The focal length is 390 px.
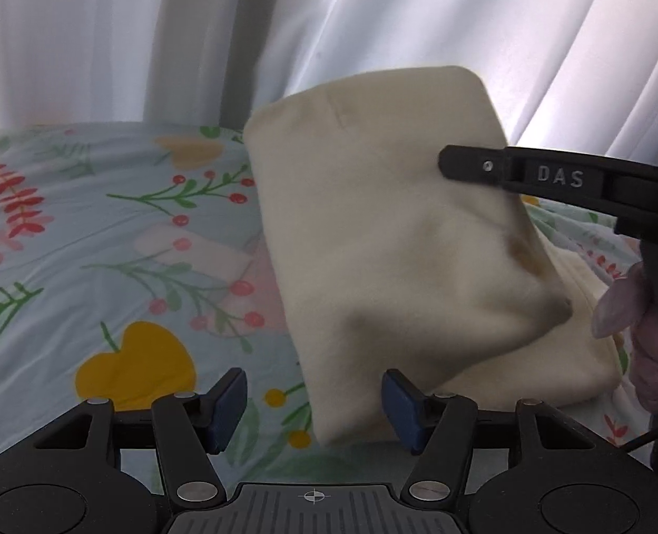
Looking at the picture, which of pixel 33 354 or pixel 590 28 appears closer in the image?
pixel 33 354

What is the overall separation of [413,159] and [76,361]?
0.198m

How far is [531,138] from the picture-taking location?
0.496m

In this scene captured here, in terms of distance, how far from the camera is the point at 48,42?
263 mm

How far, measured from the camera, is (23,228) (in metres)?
0.216

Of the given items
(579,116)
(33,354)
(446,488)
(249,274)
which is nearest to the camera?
(446,488)

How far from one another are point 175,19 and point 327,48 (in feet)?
0.516

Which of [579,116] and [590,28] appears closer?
[590,28]

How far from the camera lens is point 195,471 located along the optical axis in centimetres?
6.5

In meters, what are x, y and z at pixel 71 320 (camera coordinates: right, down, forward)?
(-0.142, 0.028, 0.184)

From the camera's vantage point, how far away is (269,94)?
0.390m

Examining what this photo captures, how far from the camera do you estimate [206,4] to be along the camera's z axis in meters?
0.292

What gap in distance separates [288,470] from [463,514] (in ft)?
0.418

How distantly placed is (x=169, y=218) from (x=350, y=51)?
0.260m

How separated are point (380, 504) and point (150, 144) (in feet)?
1.117

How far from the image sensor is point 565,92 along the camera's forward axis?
43.7cm

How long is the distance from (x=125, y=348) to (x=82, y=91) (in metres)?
0.301

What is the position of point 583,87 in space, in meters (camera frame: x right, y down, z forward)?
(0.357, -0.255, 0.426)

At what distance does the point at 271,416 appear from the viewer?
0.601 ft

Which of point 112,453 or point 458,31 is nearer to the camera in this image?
point 112,453

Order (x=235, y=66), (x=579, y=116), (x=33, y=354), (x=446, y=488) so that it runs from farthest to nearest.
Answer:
(x=579, y=116)
(x=235, y=66)
(x=33, y=354)
(x=446, y=488)

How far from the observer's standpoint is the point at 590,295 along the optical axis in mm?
284

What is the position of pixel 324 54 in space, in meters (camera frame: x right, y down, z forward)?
(-0.003, -0.222, 0.370)
